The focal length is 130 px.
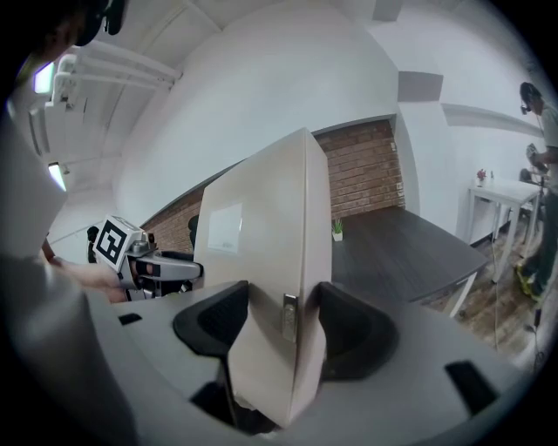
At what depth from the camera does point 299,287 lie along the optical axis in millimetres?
80

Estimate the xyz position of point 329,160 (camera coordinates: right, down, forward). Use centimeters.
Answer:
(35.3, -44.6, 91.4)

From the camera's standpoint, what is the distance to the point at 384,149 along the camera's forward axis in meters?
0.77

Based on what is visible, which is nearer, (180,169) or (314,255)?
(314,255)

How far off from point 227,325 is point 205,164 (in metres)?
1.31

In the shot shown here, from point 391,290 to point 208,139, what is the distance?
58.66 inches

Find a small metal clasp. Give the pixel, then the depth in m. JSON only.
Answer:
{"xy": [289, 315], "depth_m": 0.077}

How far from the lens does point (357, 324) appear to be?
4.8cm

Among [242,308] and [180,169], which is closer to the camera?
[242,308]

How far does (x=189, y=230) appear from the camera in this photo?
155.0 centimetres

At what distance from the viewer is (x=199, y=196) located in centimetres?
133.8

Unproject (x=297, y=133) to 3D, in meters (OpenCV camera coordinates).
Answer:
(0.014, -0.077, 0.105)

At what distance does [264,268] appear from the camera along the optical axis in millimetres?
98

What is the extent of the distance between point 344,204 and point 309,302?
103.2 cm

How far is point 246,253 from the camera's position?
0.360 ft

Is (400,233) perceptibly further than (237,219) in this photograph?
Yes

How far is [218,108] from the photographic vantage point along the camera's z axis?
844mm

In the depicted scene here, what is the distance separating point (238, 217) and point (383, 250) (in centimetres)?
62.5
